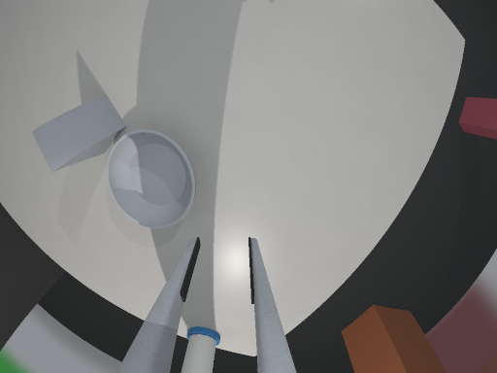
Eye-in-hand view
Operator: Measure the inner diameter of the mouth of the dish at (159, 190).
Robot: 5in.
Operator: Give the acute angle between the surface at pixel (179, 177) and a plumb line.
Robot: 90 deg.
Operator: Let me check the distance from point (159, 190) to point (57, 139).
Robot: 7in.
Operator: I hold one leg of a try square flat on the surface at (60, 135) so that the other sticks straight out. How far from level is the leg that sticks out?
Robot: 31 deg.
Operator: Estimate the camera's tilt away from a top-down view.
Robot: 19 deg.
